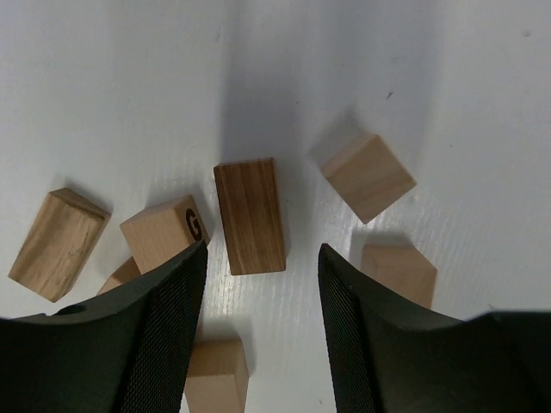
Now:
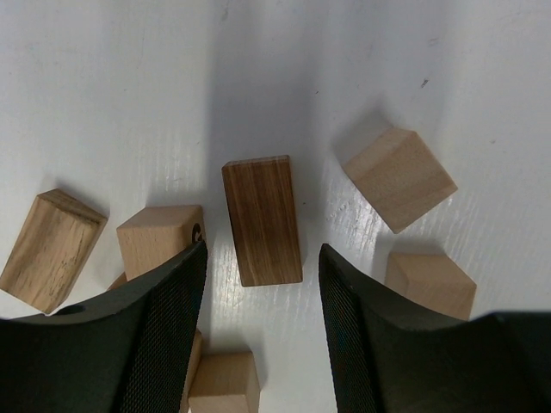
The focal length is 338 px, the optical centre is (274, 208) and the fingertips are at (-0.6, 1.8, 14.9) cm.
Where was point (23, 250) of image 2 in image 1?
[34, 243]
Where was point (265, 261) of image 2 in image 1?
[252, 252]
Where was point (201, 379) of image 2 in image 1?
[193, 362]
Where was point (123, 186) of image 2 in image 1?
[126, 186]
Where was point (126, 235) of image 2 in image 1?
[129, 226]
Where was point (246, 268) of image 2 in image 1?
[235, 258]
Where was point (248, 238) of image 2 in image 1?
[237, 231]
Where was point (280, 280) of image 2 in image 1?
[265, 269]
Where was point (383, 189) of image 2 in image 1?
[352, 185]
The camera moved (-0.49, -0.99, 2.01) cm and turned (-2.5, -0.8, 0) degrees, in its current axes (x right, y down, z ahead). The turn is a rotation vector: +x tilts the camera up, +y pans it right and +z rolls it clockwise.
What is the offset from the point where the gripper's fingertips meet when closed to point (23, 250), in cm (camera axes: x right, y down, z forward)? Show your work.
Same point in image 1: (34, 243)
Lens distortion: small
With the camera's turn undone = (34, 243) rotated by (2.5, 0.8, 0) degrees = (42, 228)
Parallax in y = 228 - 250 = -22 px
Pixels from centre = 228 - 208 = 20 px
Depth = (focal length * move down - pixels from centre * move ahead) / parallax = (338 * (-0.99) - 20 * 2.01) / (-22) = (-334.62 - 40.2) / (-22) = -374.82 / (-22) = 17.0 cm
Right of the camera ~ -12.8 cm
Down from the camera ~ 2.2 cm
Offset = (right, down, depth) - fingertips = (-12.8, 2.2, 17.0) - (-0.6, 1.8, 14.9) = (-12.2, 0.4, 2.1) cm
If I closed now, would that point be between the fingertips? no
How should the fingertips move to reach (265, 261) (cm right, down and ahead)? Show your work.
Same point in image 1: (252, 252)
Lens distortion: small
With the camera's turn undone = (252, 252) rotated by (2.5, 0.8, 0) degrees = (257, 237)
Parallax in y = 237 - 261 = -24 px
Pixels from centre = 237 - 208 = 29 px
Depth = (focal length * move down - pixels from centre * move ahead) / parallax = (338 * (-0.99) - 29 * 2.01) / (-24) = (-334.62 - 58.29) / (-24) = -392.91 / (-24) = 16.4 cm
Right of the camera = (x - centre x) * depth / focal length = (265 - 274) * 16.4 / 338 = -0.4 cm
Down from the camera = (y - centre y) * depth / focal length = (261 - 208) * 16.4 / 338 = 2.6 cm
Offset = (right, down, depth) - fingertips = (-0.4, 2.6, 16.4) - (-0.6, 1.8, 14.9) = (0.2, 0.8, 1.5) cm
If I closed now, would that point be between the fingertips? maybe
